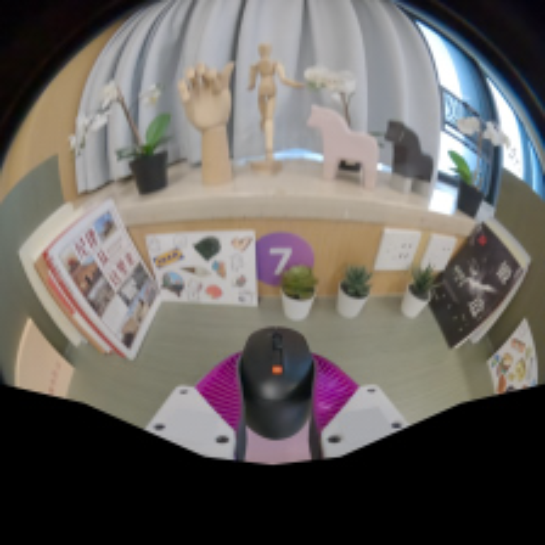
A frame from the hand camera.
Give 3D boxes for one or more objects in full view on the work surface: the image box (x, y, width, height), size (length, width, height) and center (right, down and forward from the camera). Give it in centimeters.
small potted succulent: [280, 265, 39, 56], [6.4, 3.9, 9.2], [4.4, 4.5, 37.0] cm
small potted succulent: [336, 265, 36, 54], [5.6, 3.9, 9.3], [14.6, 4.5, 36.9] cm

